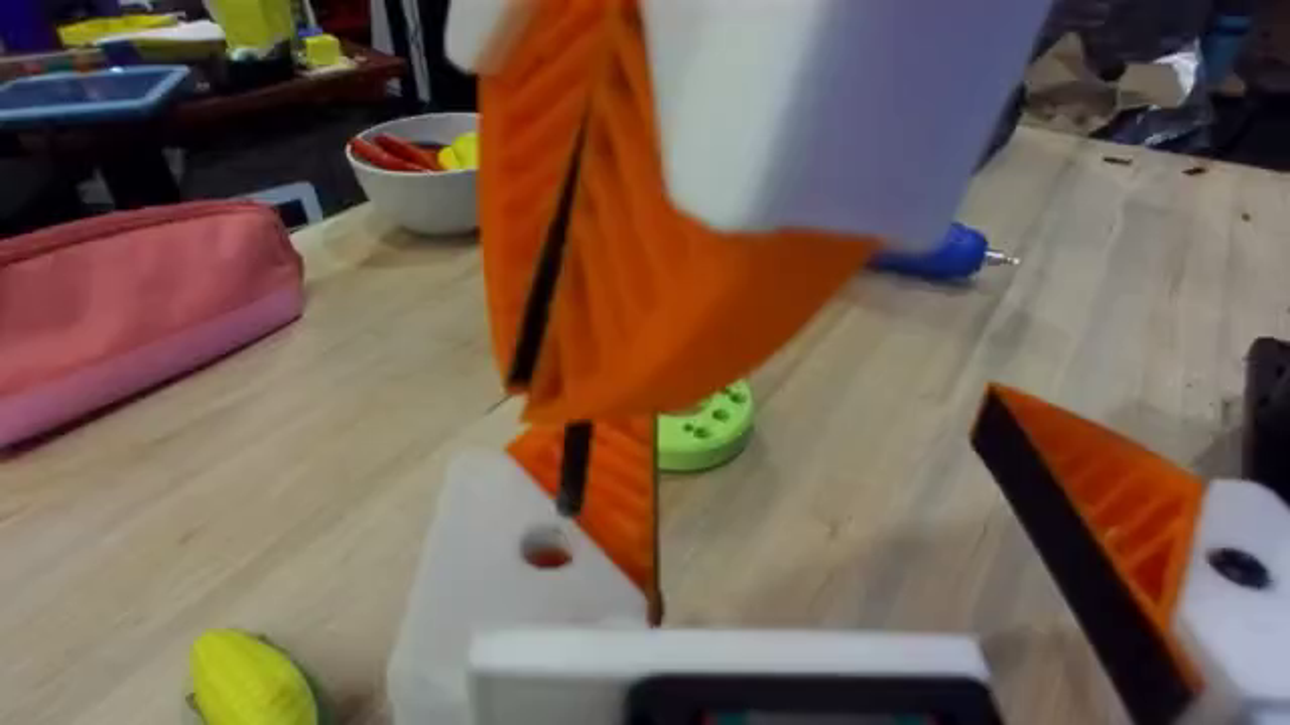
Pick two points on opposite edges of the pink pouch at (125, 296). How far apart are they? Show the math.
Physical size ≈ 11.2 cm
Edges: (90, 218), (164, 383)
Size in pixels = √((164 − 90)² + (383 − 218)²) = 181 px
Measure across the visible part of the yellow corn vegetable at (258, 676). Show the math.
Physical size ≈ 4.9 cm
Edges: (190, 676), (315, 676)
Size in pixels = 315 − 190 = 125 px
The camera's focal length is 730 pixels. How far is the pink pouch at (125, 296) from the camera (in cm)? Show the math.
Distance = focal length × physical size / size in pixels = 730 × 11.2 / 181 = 45.2 cm
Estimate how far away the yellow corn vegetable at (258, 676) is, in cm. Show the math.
Distance = focal length × physical size / size in pixels = 730 × 4.9 / 125 = 28.6 cm
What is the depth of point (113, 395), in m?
0.454
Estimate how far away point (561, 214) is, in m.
0.131
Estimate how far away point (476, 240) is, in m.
0.639
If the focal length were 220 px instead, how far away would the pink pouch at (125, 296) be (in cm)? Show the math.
Distance = focal length × physical size / size in pixels = 220 × 11.2 / 181 = 13.6 cm
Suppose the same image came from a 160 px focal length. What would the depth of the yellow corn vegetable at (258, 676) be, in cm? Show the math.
Distance = focal length × physical size / size in pixels = 160 × 4.9 / 125 = 6.3 cm
